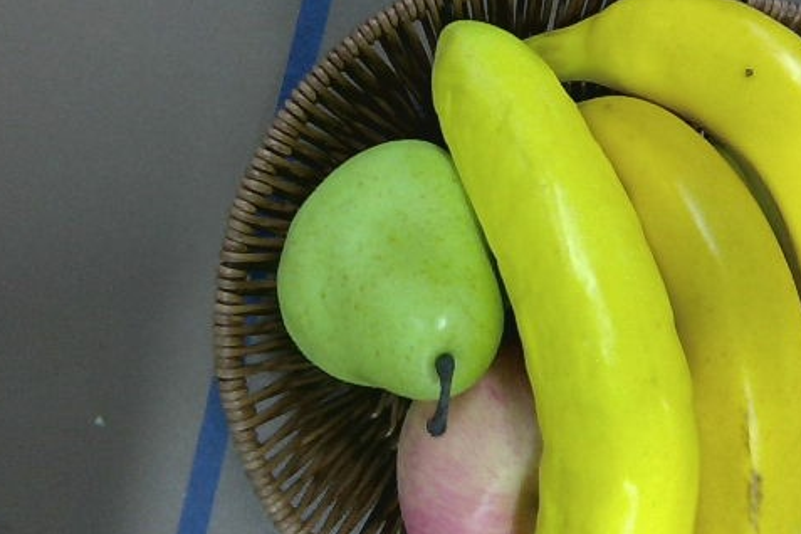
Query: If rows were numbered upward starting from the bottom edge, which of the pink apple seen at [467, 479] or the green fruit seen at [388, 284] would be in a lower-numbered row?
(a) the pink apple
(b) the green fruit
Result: (a) the pink apple
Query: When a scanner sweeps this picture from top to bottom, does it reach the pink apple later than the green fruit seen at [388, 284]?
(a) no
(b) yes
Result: (b) yes
